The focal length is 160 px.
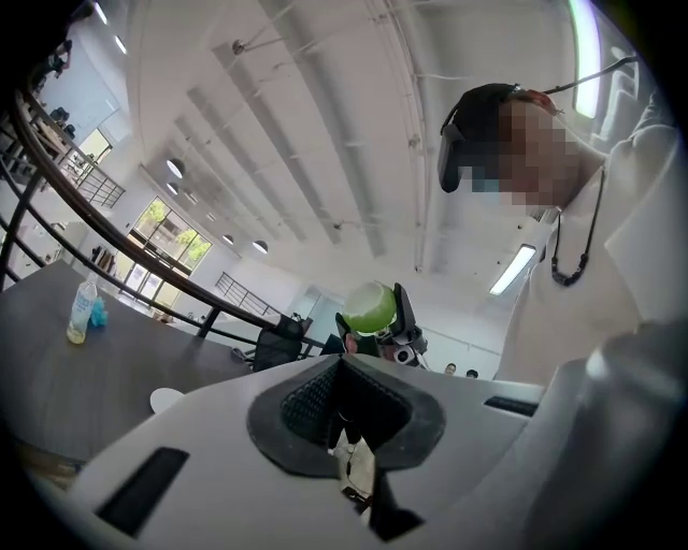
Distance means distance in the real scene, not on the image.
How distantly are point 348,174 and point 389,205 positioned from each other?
0.91 meters

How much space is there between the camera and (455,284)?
311.6 cm

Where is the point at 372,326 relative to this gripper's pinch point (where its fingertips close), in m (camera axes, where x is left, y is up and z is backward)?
(-0.038, -0.024, -0.122)

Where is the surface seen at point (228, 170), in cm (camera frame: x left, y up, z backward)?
(321.3, 297.9, -361.1)

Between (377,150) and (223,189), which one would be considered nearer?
(377,150)

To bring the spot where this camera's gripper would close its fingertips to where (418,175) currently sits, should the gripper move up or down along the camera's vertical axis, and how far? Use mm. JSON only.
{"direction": "up", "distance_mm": 1305}

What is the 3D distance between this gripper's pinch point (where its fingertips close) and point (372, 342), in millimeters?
195

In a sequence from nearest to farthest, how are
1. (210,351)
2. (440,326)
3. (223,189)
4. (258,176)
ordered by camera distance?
(210,351) < (440,326) < (258,176) < (223,189)

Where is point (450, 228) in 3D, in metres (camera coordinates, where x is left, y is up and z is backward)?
(-1.774, 0.746, -2.283)

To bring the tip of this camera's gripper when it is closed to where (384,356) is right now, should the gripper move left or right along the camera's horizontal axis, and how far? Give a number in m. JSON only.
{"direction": "right", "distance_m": 0.071}

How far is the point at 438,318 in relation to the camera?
2970mm

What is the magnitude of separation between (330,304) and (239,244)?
4916 millimetres

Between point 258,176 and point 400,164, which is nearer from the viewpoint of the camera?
point 400,164

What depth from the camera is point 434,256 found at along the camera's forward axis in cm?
298.9

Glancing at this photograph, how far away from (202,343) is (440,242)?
3.37 metres

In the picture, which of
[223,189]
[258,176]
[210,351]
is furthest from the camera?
[223,189]

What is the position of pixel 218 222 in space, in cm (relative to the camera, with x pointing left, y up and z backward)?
(492.5, 207.7, -547.9)

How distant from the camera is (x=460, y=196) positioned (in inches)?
69.65

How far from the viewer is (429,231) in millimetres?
2389

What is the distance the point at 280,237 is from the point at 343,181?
4.33m

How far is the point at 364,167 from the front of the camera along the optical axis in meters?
2.30

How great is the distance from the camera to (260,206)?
4.68 m

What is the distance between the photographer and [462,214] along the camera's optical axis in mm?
1966

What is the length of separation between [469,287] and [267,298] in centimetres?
588.1

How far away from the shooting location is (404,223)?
114.74 inches

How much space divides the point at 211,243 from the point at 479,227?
9.02 metres
